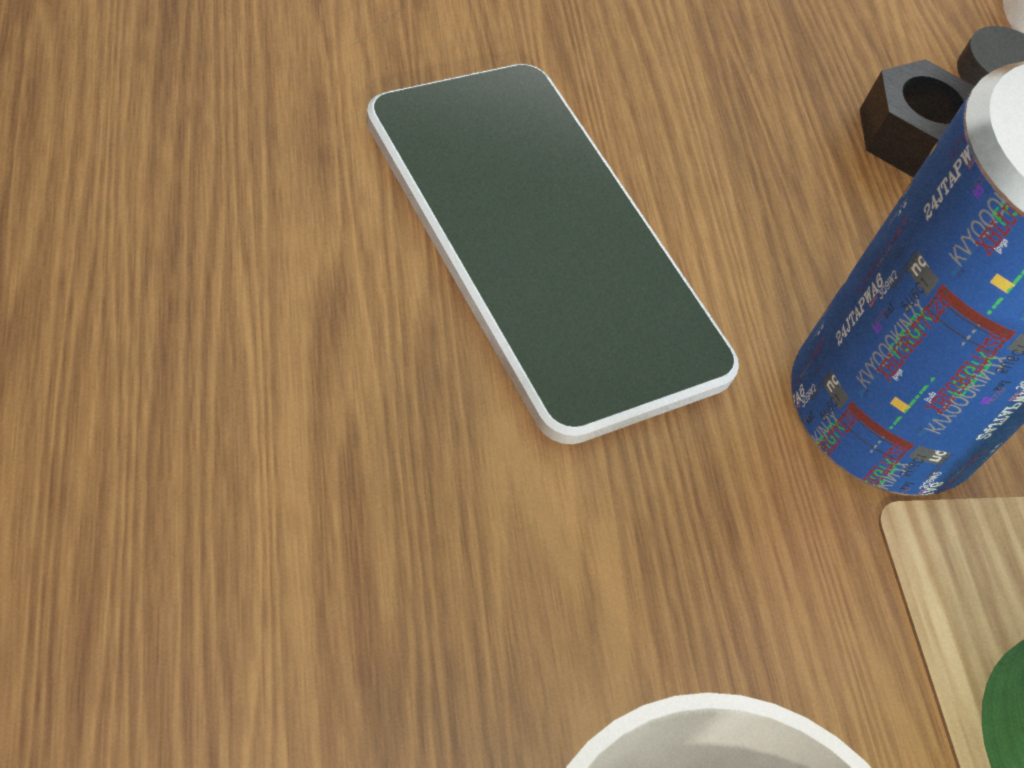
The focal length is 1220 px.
The phone located at (550, 252) lies at roughly 39.2 cm from the camera.
The depth at the nut located at (902, 125) is 44.4 cm.
The real-world distance between the nut located at (902, 125) and the phone located at (550, 252) is approximately 14.9 cm.
Relative to the camera, the surface at (435, 23) is deeper than the surface at (728, 702) by 21.4 cm.
